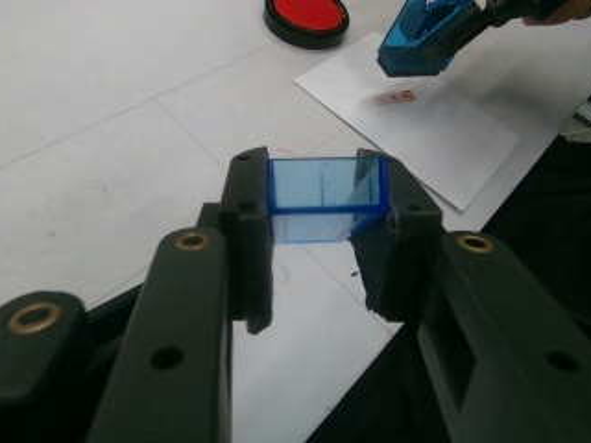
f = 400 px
**Question:** Give the pixel coordinates of the paper.
**Answer:** column 436, row 139

**Question:** At which pixel can you see the red imprint, and how far away, in cm?
**Answer:** column 394, row 95, 30.3 centimetres

**Question:** how far is it the spot at pixel column 385, row 47 to the lifted stamp located at column 422, row 37
**Answer:** roughly 2.3 centimetres

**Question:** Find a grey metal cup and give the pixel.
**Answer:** I can't find the grey metal cup in this picture.

**Question:** How far does the spot at pixel column 462, row 43 lie from the point of view of this shot?
**Answer:** roughly 25.5 centimetres

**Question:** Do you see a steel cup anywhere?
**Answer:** no

